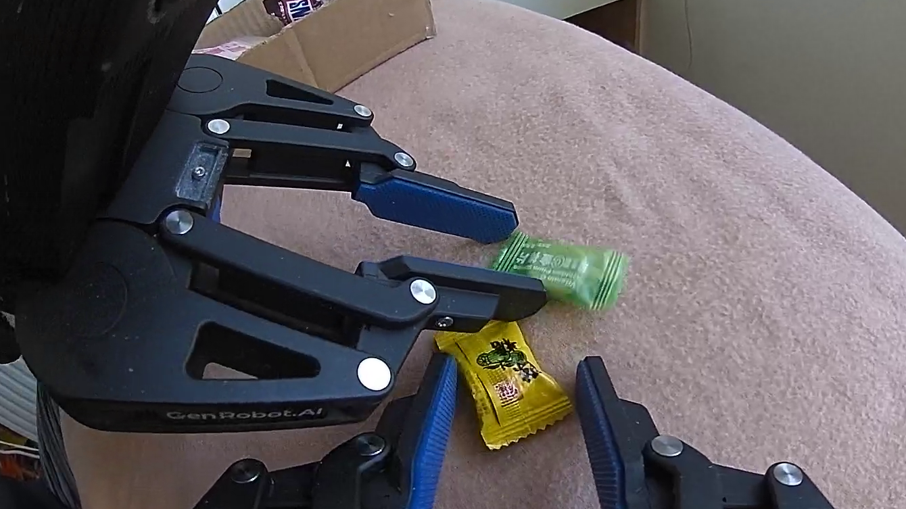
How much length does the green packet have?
roughly 4.5 cm
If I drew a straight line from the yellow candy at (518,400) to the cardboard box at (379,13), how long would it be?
roughly 24.2 cm
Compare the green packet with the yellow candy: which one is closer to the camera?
the yellow candy
